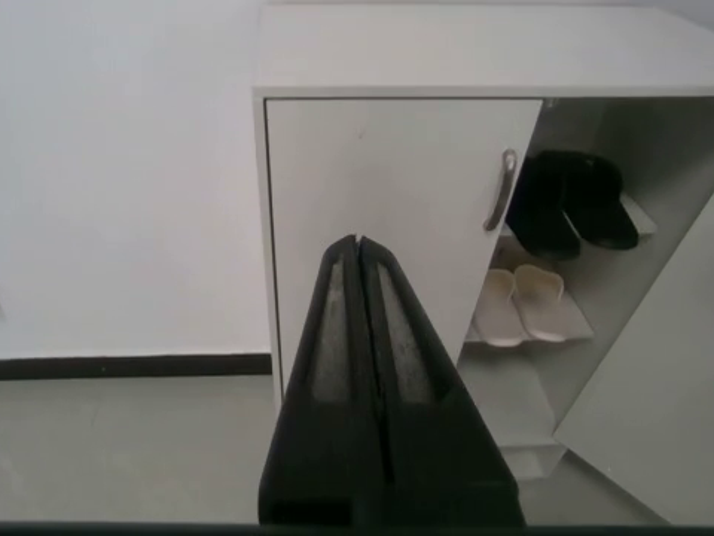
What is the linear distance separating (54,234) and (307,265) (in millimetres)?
547

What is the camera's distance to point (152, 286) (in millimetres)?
903

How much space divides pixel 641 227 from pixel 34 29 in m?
0.839

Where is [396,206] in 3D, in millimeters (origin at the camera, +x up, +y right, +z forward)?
(62, 39, 501)

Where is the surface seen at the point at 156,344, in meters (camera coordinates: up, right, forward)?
(-0.164, -0.429, 1.010)

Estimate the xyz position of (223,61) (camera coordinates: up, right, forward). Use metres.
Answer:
(0.282, -0.183, 0.659)

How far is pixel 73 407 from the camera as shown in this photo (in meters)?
1.008

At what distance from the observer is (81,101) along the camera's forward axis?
671 millimetres

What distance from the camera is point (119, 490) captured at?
2.977ft

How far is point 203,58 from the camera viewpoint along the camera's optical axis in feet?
2.147

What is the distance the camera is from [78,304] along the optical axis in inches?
36.03

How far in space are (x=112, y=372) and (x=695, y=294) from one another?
1.059m

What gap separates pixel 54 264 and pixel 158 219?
0.229 meters

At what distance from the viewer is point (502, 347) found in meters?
1.045

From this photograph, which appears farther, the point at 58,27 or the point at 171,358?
the point at 171,358

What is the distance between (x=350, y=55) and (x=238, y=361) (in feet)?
2.503

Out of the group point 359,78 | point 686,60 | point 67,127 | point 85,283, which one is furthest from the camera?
point 85,283

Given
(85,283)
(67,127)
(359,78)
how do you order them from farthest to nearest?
1. (85,283)
2. (67,127)
3. (359,78)

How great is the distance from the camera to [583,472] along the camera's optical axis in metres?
1.040

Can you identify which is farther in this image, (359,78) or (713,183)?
(713,183)

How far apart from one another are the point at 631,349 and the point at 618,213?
199 mm

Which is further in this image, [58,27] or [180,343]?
[180,343]

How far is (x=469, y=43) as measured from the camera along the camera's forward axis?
1.683 feet
